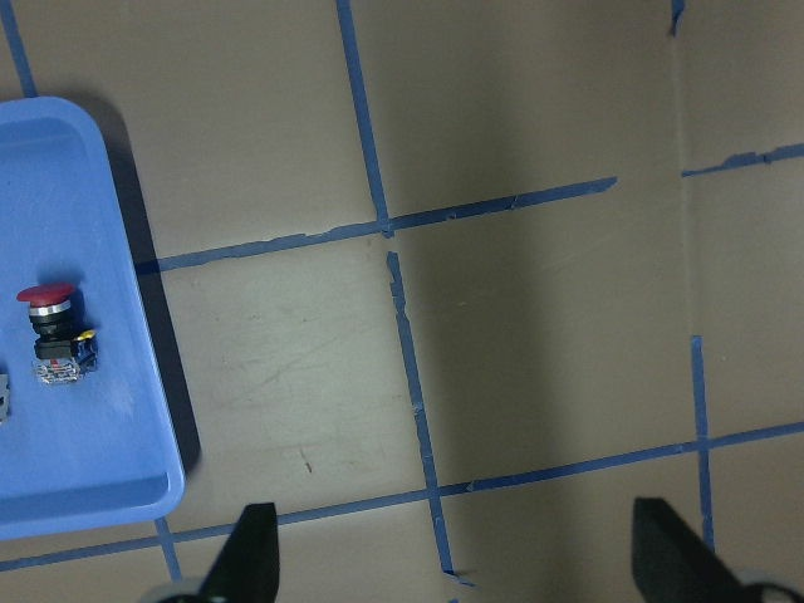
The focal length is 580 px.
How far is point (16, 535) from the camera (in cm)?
48.1
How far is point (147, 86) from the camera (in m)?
0.430
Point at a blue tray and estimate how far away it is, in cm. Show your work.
Location: (91, 459)
Opposite edges: (92, 121), (92, 526)
Apparent size = 526 - 121 = 405 px
Physical size ~ 32.4 cm
Depth = focal length * physical size / apparent size = 580 * 32.4 / 405 = 46.4 cm
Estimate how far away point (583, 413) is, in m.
0.502
